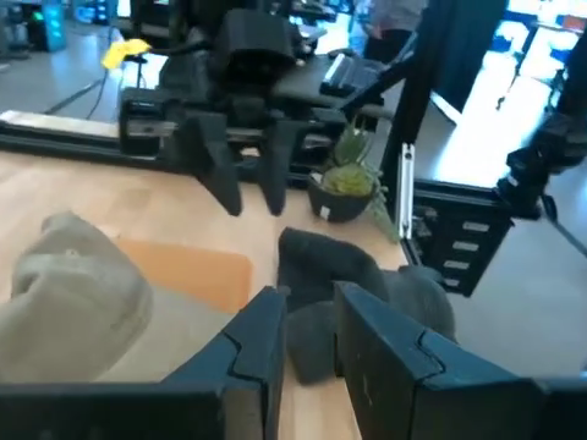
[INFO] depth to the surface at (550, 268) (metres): 2.20
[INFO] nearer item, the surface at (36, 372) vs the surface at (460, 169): surface at (36, 372)
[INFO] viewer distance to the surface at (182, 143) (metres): 0.30
